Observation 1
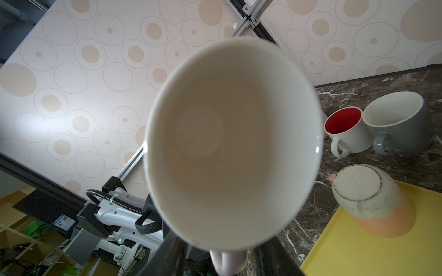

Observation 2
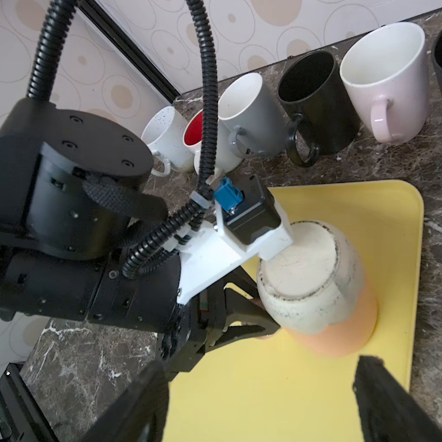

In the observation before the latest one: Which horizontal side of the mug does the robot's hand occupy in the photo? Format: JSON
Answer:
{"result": "left"}
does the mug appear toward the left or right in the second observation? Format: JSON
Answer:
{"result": "right"}
